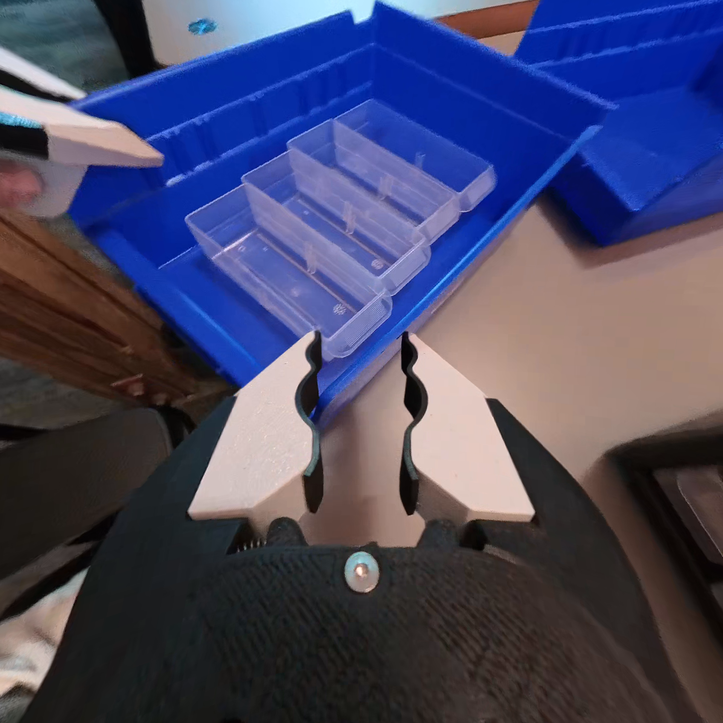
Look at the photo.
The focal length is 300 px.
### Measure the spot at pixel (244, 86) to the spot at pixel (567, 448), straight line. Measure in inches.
13.6in

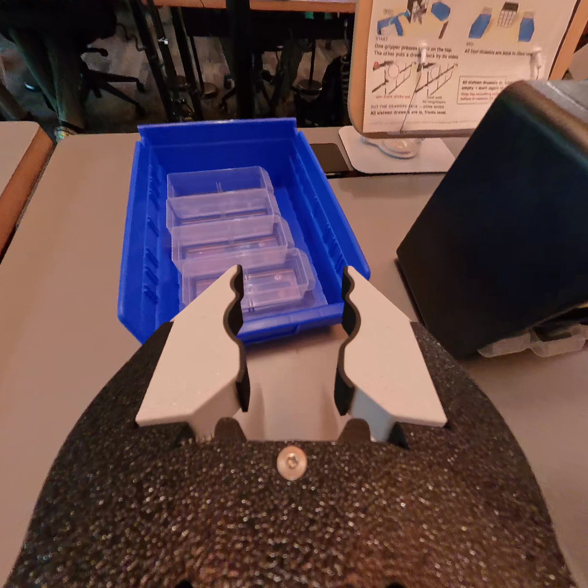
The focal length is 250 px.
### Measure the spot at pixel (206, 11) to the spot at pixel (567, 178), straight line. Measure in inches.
63.0in

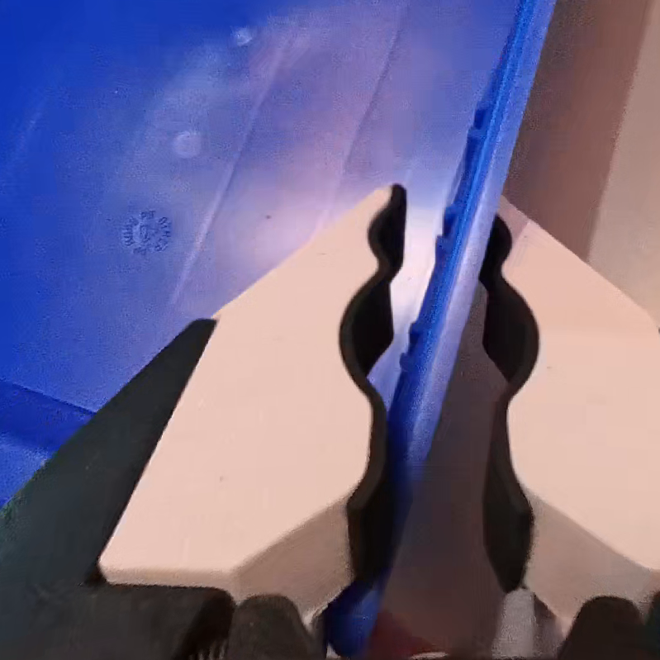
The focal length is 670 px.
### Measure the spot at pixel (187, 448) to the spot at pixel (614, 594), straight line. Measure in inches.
1.9in

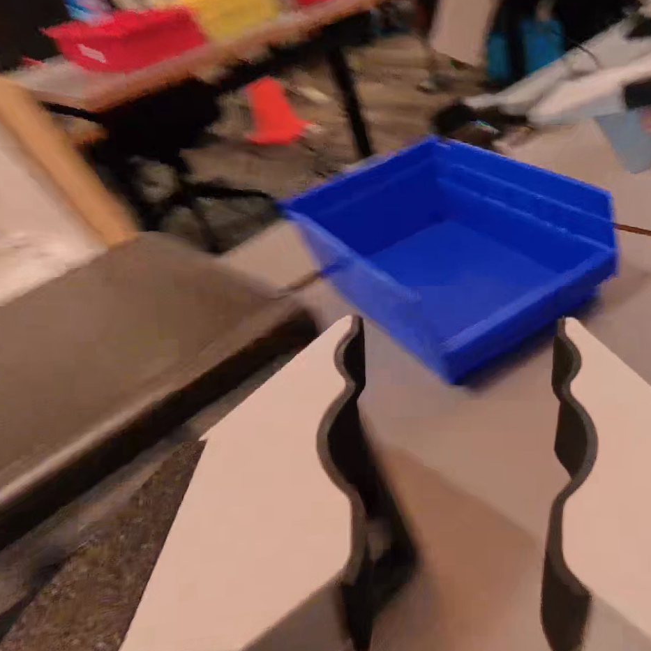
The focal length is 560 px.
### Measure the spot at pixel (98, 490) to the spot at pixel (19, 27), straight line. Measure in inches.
113.4in

